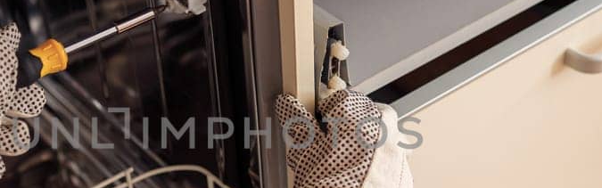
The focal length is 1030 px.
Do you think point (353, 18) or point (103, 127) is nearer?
point (353, 18)

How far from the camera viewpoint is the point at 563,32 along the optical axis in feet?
3.06

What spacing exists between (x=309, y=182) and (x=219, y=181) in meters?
0.11

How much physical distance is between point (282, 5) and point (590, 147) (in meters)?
0.56

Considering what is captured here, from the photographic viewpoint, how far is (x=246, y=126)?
0.82 m

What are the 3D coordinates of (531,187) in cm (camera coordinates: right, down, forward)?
(24, 10, 111)

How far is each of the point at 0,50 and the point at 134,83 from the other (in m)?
0.27

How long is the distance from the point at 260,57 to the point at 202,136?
0.62 ft

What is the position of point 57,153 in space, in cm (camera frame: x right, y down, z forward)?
(-26, 6, 109)

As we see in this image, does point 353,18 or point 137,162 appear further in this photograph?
point 137,162

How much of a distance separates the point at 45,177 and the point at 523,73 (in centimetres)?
50

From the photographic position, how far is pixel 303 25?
72 centimetres

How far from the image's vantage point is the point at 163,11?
731 mm

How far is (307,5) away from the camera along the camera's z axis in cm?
71

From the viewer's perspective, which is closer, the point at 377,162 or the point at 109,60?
the point at 377,162

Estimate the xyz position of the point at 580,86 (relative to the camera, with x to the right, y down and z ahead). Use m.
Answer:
(0.27, -0.01, 1.03)

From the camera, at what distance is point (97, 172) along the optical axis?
3.55 feet

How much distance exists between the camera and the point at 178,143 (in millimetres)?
964

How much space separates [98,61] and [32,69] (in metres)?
0.26

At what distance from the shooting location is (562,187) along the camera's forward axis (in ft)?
3.81

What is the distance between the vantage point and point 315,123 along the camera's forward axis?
2.57 feet
